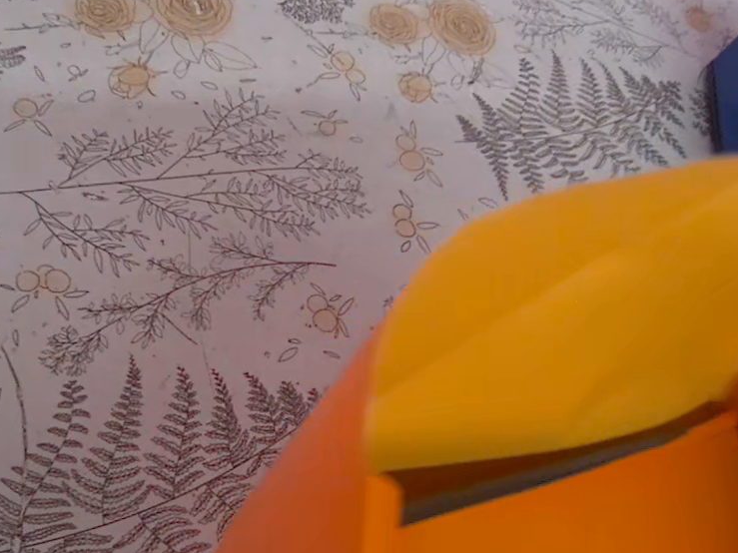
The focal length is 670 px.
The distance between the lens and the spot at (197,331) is 25.4 centimeters.
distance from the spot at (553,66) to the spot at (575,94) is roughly 2.0 centimeters
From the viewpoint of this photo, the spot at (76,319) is 24.1 centimeters away.
